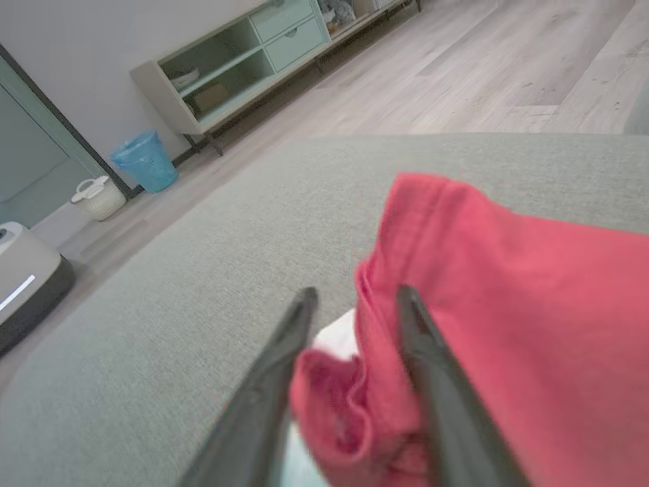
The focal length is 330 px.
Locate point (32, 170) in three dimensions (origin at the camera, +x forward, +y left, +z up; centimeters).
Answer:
(196.6, 162.4, 40.6)

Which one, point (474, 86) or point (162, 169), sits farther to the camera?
point (162, 169)

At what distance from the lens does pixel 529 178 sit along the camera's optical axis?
21.0 centimetres

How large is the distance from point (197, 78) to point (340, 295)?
2000 millimetres

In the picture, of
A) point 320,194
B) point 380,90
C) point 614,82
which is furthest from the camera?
point 380,90

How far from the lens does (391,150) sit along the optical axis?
0.332 metres

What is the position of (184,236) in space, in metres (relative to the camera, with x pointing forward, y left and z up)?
(0.381, 0.154, 0.007)

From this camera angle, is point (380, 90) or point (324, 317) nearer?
point (324, 317)

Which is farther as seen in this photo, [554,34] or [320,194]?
[554,34]

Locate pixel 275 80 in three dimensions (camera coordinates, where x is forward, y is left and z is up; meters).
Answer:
(1.914, 0.263, 0.889)

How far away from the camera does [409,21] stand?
2.387 m

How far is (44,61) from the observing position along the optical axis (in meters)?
1.634

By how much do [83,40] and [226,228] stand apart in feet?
6.385

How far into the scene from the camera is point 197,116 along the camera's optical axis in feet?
6.294

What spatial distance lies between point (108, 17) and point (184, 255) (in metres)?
1.973

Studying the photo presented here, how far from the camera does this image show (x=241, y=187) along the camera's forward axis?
0.425 meters

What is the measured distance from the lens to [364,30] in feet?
8.981

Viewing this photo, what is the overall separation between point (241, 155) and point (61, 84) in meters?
0.890

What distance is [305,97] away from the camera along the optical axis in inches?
79.67

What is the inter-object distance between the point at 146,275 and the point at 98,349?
86 mm

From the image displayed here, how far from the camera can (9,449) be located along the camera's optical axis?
0.808 feet

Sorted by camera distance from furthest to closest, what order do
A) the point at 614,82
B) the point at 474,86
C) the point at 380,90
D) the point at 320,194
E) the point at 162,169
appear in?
the point at 162,169, the point at 380,90, the point at 474,86, the point at 614,82, the point at 320,194

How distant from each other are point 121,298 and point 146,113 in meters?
1.914
